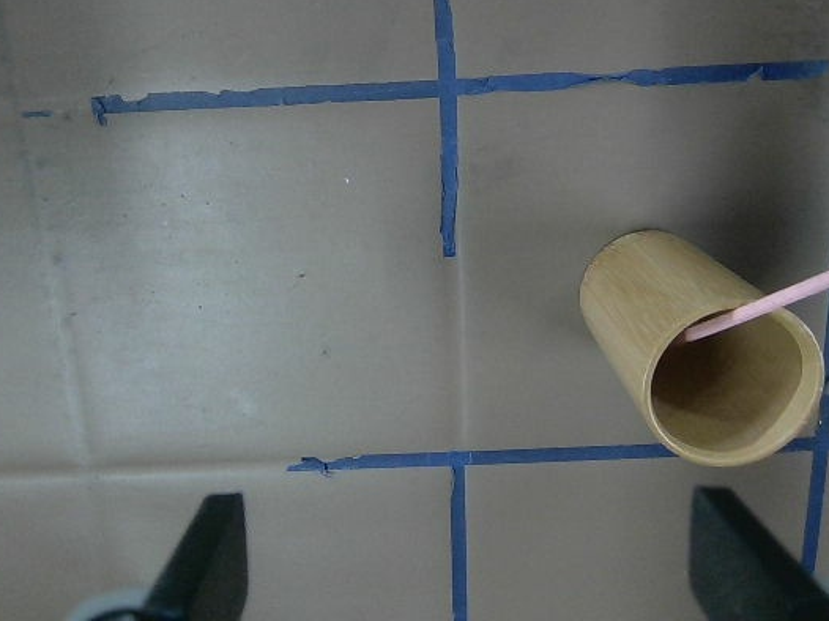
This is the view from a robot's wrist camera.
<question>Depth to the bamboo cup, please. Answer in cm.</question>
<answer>41 cm</answer>
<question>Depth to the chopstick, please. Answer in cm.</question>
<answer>31 cm</answer>
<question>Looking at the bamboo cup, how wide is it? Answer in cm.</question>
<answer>8 cm</answer>
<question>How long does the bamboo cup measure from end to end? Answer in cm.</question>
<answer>14 cm</answer>
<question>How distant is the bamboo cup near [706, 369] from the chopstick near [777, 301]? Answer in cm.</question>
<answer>11 cm</answer>
